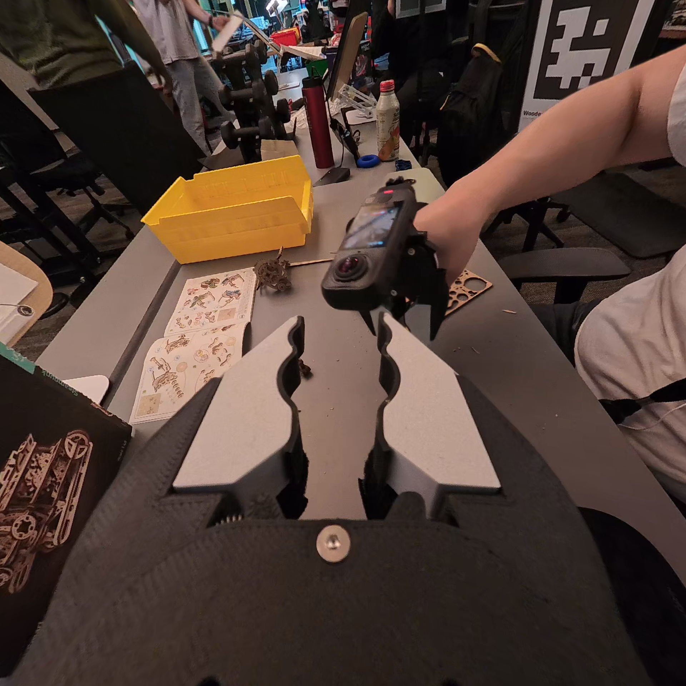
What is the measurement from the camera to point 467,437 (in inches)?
2.89

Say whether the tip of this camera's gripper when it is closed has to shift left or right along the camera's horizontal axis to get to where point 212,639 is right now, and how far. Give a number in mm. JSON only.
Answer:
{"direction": "left", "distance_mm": 18}

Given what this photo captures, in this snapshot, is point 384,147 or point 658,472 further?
point 384,147

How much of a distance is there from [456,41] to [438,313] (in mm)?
1922

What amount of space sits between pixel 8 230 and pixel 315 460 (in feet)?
8.309

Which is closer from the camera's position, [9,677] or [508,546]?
[508,546]

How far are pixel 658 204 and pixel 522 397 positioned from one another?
2237mm

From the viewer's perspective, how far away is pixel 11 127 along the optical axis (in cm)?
188.4

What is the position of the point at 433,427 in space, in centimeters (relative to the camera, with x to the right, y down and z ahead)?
(2.4, 2.2, 7.6)

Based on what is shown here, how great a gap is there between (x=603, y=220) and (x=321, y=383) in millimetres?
2076

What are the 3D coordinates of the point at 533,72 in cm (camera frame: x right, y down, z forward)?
(41.6, -58.9, 62.6)

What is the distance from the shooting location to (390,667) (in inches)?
1.50

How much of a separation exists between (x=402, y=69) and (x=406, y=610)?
219.8cm

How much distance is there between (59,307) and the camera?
71.04 inches

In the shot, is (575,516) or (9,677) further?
(9,677)

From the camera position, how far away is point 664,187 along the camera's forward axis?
1.767 meters

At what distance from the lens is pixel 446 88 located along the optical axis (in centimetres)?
157.9

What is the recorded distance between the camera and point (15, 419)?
230 mm

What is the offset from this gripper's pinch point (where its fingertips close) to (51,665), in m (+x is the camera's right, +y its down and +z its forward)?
(-0.041, 0.060, -0.112)

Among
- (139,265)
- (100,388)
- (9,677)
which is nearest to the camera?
(9,677)

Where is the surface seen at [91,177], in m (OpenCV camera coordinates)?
(-1.848, -1.218, 2.113)

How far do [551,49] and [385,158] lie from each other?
0.418 meters

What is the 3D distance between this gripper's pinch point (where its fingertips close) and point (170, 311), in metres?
0.458

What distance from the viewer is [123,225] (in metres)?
2.362

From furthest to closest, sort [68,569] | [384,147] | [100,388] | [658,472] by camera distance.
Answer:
[384,147], [100,388], [658,472], [68,569]

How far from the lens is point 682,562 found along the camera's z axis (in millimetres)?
209

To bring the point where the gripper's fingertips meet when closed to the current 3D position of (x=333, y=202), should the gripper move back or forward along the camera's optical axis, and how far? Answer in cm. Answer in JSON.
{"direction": "forward", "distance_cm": 53.4}
